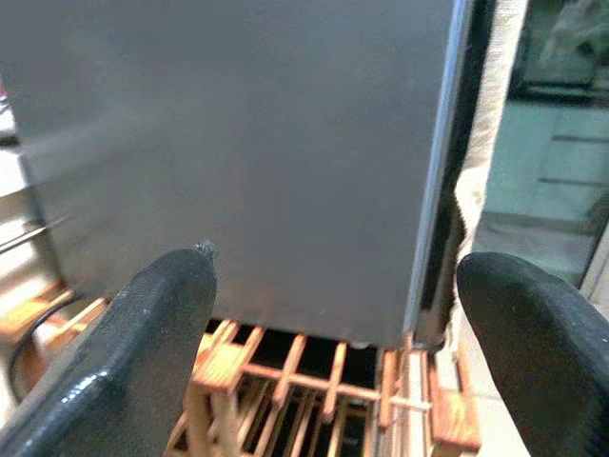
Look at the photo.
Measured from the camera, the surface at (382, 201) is 31.6 centimeters away.
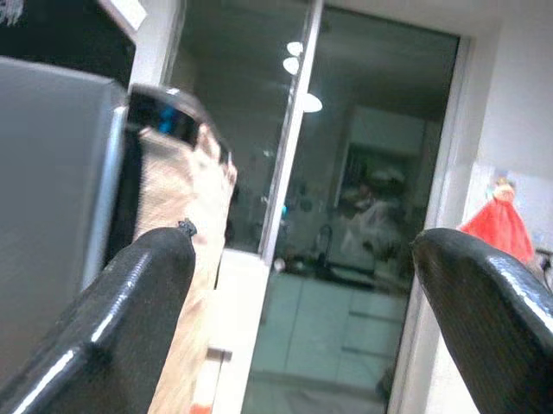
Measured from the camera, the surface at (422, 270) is 9.9 centimeters away.
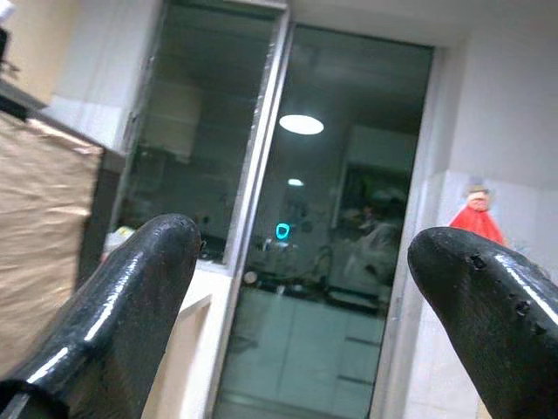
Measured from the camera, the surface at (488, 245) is 7.6 centimeters away.
